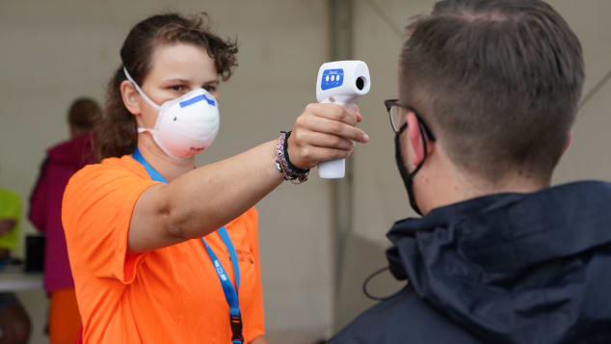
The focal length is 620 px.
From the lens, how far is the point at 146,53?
1.80 m

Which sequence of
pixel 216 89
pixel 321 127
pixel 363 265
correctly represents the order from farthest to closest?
pixel 363 265, pixel 216 89, pixel 321 127

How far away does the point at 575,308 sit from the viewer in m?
0.89

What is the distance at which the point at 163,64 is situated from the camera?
1764 millimetres

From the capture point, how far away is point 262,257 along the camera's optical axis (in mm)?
5770

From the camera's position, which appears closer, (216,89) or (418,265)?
(418,265)

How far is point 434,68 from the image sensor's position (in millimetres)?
1046

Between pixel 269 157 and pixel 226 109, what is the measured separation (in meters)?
4.44

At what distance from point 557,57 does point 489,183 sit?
0.23 metres

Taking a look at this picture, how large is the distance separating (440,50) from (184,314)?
0.98 m

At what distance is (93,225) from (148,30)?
2.10 feet

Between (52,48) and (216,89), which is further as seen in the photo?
(52,48)

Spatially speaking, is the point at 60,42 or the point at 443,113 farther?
the point at 60,42

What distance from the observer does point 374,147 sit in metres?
4.79

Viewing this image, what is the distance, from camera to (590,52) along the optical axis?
225 cm

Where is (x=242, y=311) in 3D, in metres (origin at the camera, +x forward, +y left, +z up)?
(1.75, 0.18, -0.40)

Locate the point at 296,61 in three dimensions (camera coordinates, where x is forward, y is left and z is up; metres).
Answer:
(5.64, 0.08, 1.01)

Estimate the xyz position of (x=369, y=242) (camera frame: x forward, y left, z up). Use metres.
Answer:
(4.85, -0.50, -0.55)

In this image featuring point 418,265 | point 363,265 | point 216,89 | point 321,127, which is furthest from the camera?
point 363,265

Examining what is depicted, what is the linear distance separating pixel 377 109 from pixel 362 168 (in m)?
0.76

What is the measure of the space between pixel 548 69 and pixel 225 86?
483cm

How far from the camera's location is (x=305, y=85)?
568 cm

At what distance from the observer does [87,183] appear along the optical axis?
1.56 m
